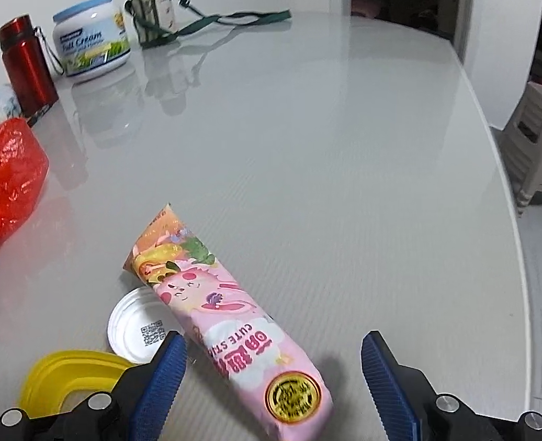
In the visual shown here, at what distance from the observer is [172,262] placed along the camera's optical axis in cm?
14.0

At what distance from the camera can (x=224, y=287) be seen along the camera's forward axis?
0.13m

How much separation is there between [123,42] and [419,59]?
0.53m

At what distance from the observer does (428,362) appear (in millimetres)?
121

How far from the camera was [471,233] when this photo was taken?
174 millimetres

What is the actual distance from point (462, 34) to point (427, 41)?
4.910ft

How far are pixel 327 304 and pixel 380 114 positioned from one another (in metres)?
0.21

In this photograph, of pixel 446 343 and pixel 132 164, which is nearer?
pixel 446 343

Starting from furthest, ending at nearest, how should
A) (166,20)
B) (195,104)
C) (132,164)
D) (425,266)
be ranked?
(166,20) → (195,104) → (132,164) → (425,266)

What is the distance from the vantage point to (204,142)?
0.26 meters

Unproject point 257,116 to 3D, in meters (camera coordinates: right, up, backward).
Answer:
(-0.012, 0.098, -0.291)

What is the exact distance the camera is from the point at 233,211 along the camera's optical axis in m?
0.20

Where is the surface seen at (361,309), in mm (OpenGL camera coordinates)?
(43, -41, -144)

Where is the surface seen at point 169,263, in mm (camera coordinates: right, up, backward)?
(-46, -19, -139)

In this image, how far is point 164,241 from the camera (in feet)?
0.49

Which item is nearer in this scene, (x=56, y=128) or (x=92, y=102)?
(x=56, y=128)

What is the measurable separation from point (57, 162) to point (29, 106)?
0.29 meters

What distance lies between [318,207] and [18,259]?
0.22 metres

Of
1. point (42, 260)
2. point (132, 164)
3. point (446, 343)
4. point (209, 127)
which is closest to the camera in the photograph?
point (446, 343)

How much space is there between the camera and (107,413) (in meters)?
0.06

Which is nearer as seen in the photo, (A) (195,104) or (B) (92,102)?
(A) (195,104)

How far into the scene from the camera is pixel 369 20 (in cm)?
73.7
